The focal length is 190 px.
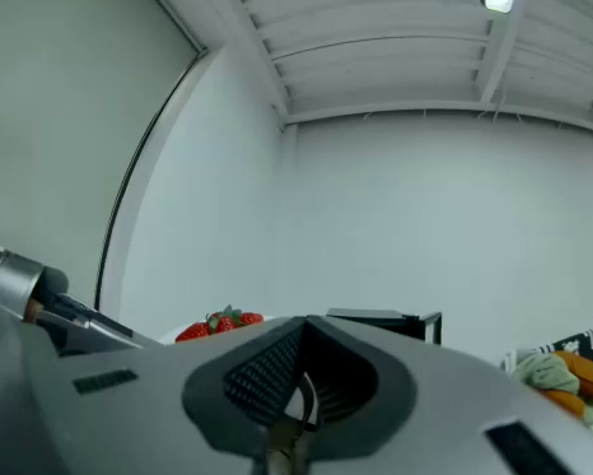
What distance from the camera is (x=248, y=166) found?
4.343 feet

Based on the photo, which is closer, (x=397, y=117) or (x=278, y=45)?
(x=278, y=45)

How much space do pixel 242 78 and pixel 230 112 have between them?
1.163 ft

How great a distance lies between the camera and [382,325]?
71.8cm

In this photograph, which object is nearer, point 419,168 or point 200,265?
point 200,265

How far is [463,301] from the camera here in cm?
102.2

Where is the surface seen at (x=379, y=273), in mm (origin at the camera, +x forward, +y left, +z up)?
(1270, -578, -257)

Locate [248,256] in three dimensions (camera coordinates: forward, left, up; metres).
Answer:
(1.351, 0.337, -0.137)

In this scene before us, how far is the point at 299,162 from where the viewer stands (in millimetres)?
1705

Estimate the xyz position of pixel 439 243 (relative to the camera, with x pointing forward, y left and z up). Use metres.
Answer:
(1.166, -1.014, -0.064)

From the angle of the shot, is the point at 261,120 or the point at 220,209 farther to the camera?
the point at 261,120

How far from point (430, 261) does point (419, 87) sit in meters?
1.60

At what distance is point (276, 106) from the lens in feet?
5.19

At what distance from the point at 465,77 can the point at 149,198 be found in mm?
2517

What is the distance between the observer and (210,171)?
0.99 meters

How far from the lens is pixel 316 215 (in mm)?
1517

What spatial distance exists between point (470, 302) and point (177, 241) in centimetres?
179.0

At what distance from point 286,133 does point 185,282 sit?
164.2cm

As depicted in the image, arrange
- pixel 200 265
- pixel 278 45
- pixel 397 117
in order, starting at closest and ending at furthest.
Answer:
1. pixel 200 265
2. pixel 278 45
3. pixel 397 117

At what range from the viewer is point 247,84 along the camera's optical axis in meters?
1.20

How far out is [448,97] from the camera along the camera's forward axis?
1.18 metres

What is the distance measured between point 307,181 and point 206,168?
2.916 ft

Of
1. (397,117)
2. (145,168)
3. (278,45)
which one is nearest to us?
(145,168)
